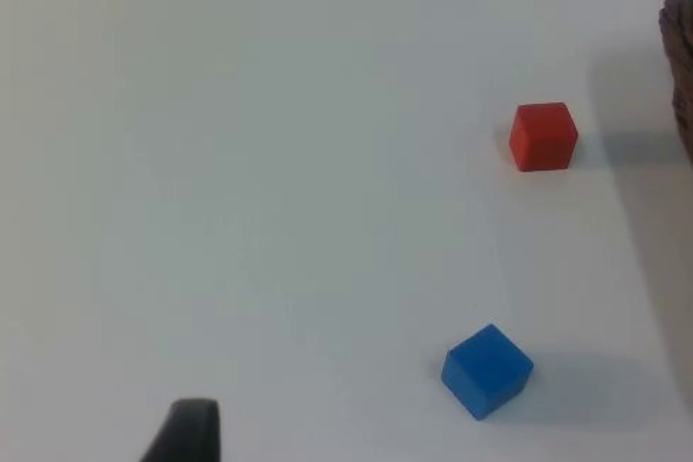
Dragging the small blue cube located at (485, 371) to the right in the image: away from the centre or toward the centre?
Away from the centre

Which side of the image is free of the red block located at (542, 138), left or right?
Left

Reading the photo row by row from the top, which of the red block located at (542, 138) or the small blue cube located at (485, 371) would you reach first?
The red block

